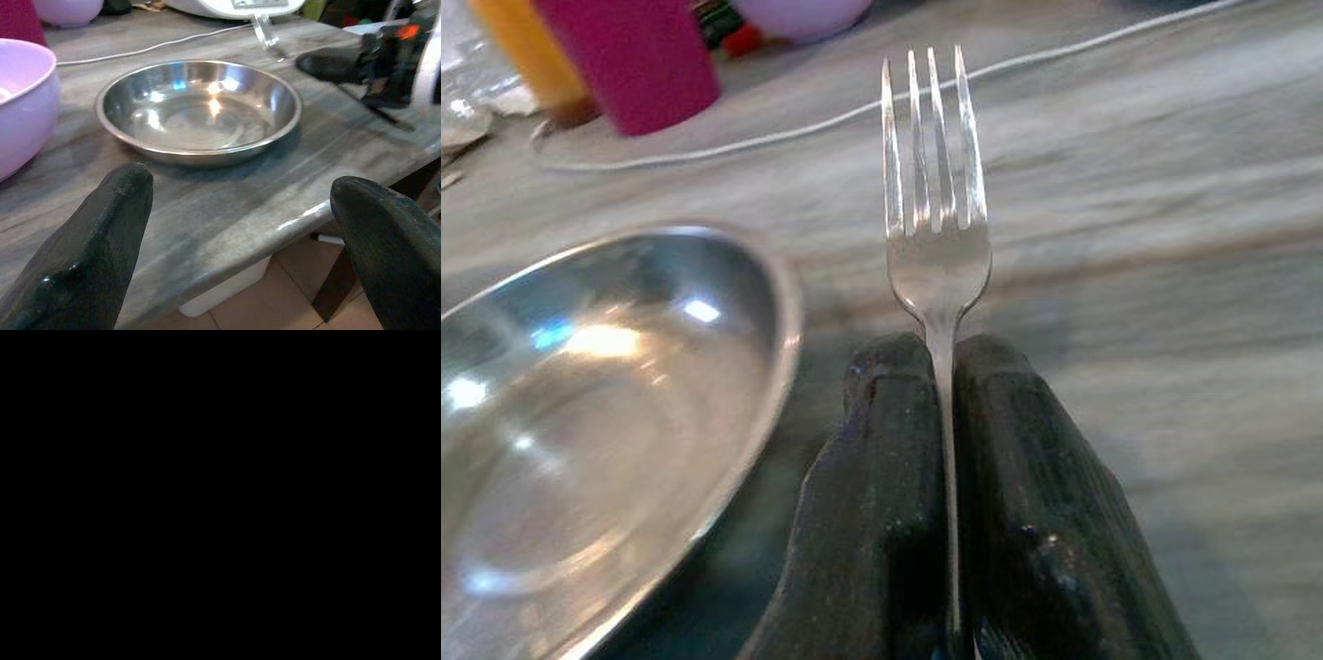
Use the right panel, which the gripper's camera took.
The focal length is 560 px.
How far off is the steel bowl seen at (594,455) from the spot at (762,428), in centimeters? about 7.5 centimeters
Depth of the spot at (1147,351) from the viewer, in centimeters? about 12.9 centimeters
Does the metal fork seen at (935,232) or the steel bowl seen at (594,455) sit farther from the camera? the steel bowl
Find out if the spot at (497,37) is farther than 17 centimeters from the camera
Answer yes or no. yes
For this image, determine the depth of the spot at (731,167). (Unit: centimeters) about 29.1 centimeters
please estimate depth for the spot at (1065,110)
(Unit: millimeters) about 230 millimeters
